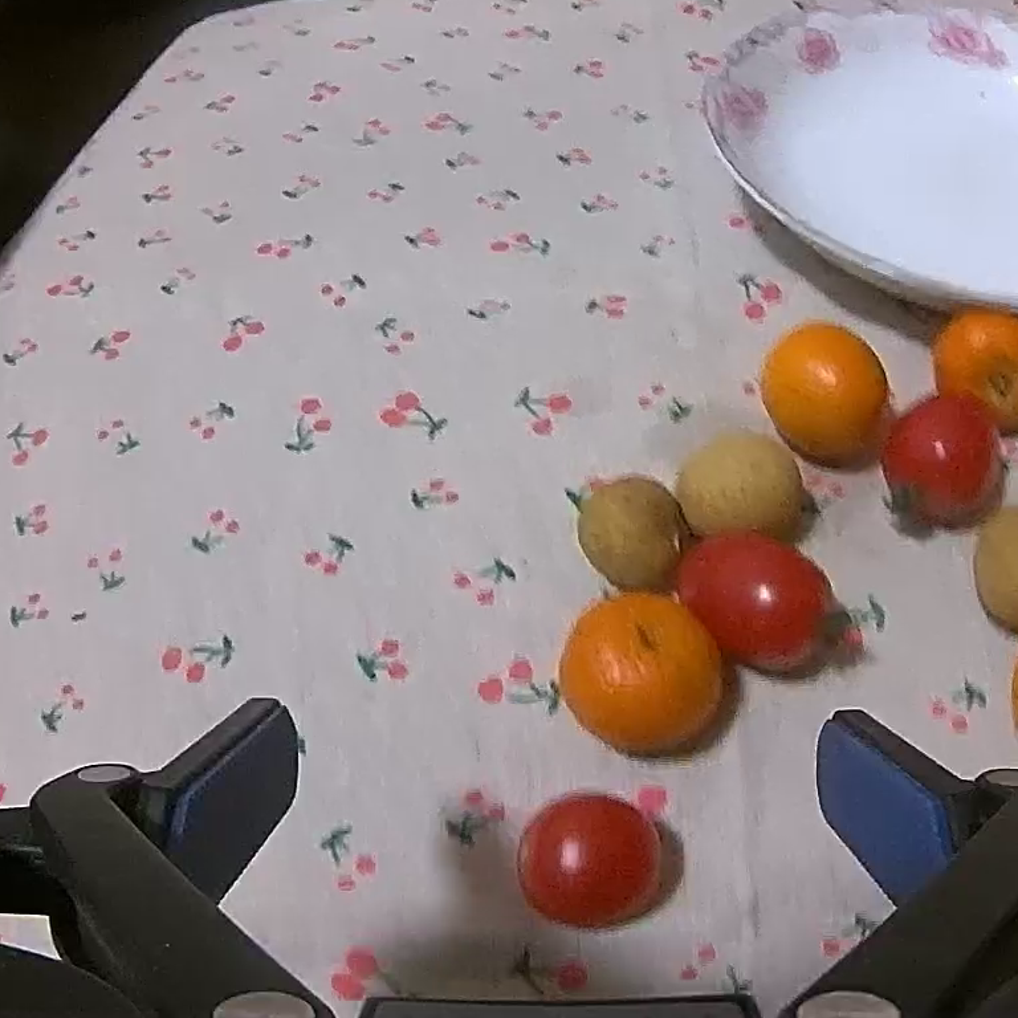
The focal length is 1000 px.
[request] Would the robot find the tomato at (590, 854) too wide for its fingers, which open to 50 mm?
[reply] No.
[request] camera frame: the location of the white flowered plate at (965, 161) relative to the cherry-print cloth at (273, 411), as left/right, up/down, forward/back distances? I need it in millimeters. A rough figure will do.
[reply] 232 to the right, 98 up, 46 forward
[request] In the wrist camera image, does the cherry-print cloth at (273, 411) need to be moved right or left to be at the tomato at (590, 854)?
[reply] right
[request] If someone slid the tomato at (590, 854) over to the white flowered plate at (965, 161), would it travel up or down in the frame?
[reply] up
